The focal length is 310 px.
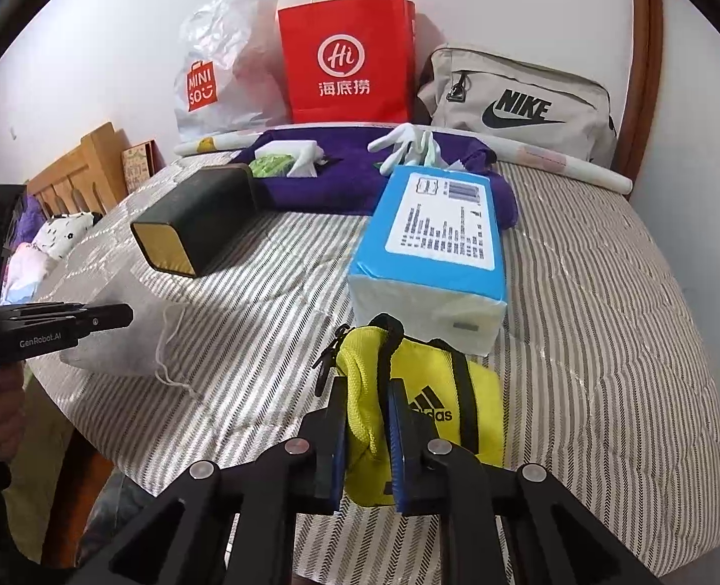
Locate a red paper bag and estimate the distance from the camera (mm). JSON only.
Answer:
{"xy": [347, 57], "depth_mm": 425}

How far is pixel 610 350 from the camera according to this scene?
7.12 inches

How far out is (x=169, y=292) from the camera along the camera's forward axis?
253 millimetres

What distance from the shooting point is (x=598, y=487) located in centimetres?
11.5

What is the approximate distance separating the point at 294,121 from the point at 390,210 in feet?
1.60

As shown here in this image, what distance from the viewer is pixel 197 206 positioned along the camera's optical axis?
9.52 inches

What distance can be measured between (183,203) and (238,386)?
0.567ft

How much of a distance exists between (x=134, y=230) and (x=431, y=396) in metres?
0.30

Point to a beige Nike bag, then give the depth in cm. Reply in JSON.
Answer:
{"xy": [518, 103], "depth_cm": 38.0}

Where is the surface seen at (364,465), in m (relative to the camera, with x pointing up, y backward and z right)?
(-0.058, -0.093, 0.001)

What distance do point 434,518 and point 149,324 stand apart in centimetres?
26.3

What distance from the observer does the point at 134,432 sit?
157 mm

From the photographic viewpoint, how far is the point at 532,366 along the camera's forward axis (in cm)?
18.1

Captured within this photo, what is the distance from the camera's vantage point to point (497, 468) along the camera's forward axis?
68mm

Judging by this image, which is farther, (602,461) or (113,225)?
(113,225)

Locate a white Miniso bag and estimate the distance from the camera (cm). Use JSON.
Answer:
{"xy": [217, 77], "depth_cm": 42.9}

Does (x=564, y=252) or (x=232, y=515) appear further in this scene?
(x=564, y=252)

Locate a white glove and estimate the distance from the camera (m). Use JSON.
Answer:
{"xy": [407, 148], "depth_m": 0.327}

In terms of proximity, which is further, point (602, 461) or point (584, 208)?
point (584, 208)

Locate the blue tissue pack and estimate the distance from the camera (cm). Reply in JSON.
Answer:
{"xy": [437, 238], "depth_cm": 18.2}

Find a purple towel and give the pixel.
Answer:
(342, 178)

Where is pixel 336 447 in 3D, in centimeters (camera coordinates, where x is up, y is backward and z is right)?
(-4.2, -7.6, -0.7)

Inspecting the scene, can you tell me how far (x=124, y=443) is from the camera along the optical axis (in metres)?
0.15
